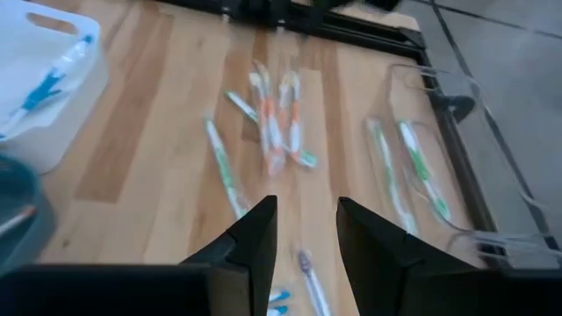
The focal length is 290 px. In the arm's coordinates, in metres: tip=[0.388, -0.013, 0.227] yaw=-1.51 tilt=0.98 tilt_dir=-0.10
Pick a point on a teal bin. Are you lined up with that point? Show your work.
Teal bin: at (24, 240)
Going straight down, the gripper lands at: (238, 300)
Gap right in the image ≈ -0.189 m
Gap up in the image ≈ 0.030 m
Image right, in the arm's axes = (cos(yaw), sin(yaw)) = (cos(-1.51), sin(-1.51)) = (0.061, -0.998)
Image up, in the arm's axes = (-sin(yaw), cos(yaw)) = (0.998, 0.061)
Move = gap right × image right + gap up × image up = -0.189 × (0.061, -0.998) + 0.030 × (0.998, 0.061) = (0.018, 0.190) m
Target = tip + move = (0.388, -0.013) + (0.018, 0.190) = (0.406, 0.177) m
Distance to move = √(0.018² + 0.190²) = 0.191 m
Lined up (within 0.02 m)? 0.191 ≥ 0.02, so no
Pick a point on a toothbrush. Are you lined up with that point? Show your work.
Toothbrush: at (437, 202)
Going straight down, the gripper lands at: (238, 300)
Gap right in the image ≈ 0.286 m
Gap up in the image ≈ 0.143 m
Image right, in the arm's axes = (cos(yaw), sin(yaw)) = (cos(-1.51), sin(-1.51)) = (0.061, -0.998)
Image up, in the arm's axes = (-sin(yaw), cos(yaw)) = (0.998, 0.061)
Move = gap right × image right + gap up × image up = 0.286 × (0.061, -0.998) + 0.143 × (0.998, 0.061) = (0.160, -0.277) m
Target = tip + move = (0.388, -0.013) + (0.160, -0.277) = (0.548, -0.290) m
Distance to move = √(0.160² + (-0.277)²) = 0.320 m
Lined up (within 0.02 m)? 0.320 ≥ 0.02, so no
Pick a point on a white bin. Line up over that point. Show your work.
White bin: at (36, 143)
Going straight down, the gripper lands at: (238, 300)
Gap right in the image ≈ -0.220 m
Gap up in the image ≈ 0.125 m
Image right, in the arm's axes = (cos(yaw), sin(yaw)) = (cos(-1.51), sin(-1.51)) = (0.061, -0.998)
Image up, in the arm's axes = (-sin(yaw), cos(yaw)) = (0.998, 0.061)
Move = gap right × image right + gap up × image up = -0.220 × (0.061, -0.998) + 0.125 × (0.998, 0.061) = (0.111, 0.227) m
Target = tip + move = (0.388, -0.013) + (0.111, 0.227) = (0.499, 0.214) m
Distance to move = √(0.111² + 0.227²) = 0.253 m
Lined up to begin with (within 0.02 m)? 0.253 ≥ 0.02, so no
